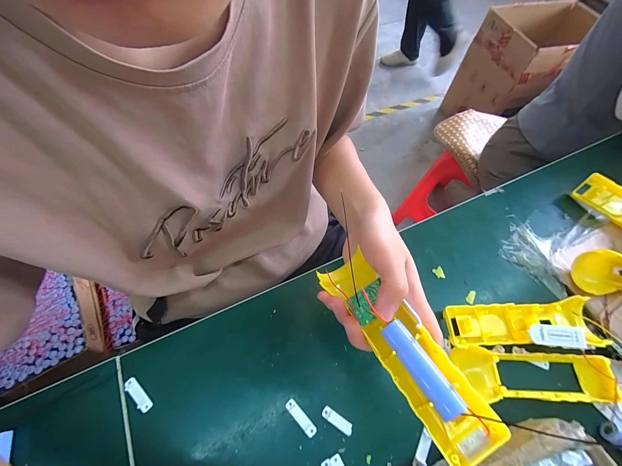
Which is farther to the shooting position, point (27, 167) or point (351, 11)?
point (351, 11)

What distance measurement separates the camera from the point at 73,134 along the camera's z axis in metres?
0.163

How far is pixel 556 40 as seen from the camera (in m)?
1.368

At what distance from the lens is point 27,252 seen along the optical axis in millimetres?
185

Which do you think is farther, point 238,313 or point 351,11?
point 238,313

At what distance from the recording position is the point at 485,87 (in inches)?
52.84

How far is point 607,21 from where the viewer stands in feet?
1.631

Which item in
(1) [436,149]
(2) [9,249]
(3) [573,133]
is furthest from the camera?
(1) [436,149]

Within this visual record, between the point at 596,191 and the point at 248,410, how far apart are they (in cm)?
53.9

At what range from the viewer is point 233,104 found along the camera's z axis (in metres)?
0.218

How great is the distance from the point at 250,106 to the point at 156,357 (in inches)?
10.78

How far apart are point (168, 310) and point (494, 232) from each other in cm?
46.5

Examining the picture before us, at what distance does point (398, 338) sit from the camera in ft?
0.656

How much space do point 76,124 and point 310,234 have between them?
31.7cm

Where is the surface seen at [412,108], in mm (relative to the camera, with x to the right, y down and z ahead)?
(607, -751, 1631)

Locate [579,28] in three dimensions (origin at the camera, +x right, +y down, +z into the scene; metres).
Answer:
(1.300, -0.994, 1.317)

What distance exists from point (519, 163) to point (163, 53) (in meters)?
0.784

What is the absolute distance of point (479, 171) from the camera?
2.657 ft

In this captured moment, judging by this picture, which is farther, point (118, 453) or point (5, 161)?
point (118, 453)

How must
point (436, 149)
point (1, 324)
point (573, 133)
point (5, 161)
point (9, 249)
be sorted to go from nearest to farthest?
point (5, 161)
point (9, 249)
point (1, 324)
point (573, 133)
point (436, 149)

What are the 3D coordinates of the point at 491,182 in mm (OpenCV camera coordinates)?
(478, -134, 721)

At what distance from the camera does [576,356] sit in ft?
0.933

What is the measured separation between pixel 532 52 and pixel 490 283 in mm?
1291
